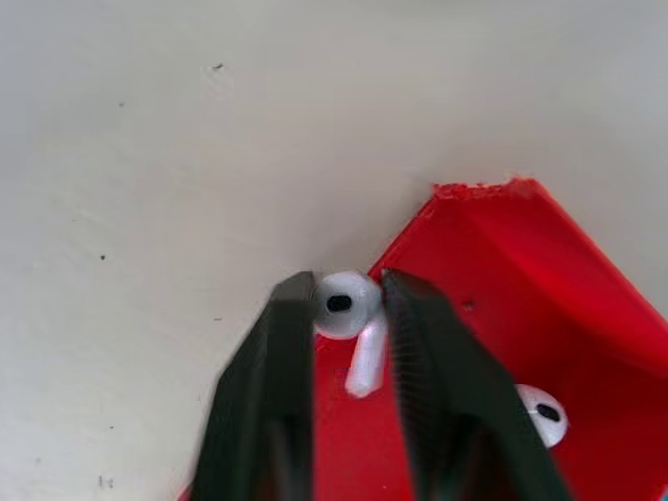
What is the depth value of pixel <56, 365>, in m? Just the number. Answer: 0.107
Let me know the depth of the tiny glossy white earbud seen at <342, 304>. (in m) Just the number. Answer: 0.094
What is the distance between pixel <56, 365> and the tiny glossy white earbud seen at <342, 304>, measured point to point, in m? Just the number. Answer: 0.078
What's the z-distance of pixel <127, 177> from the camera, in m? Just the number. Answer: 0.101
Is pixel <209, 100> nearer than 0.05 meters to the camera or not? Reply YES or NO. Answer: NO
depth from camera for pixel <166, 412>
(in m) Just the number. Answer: 0.113
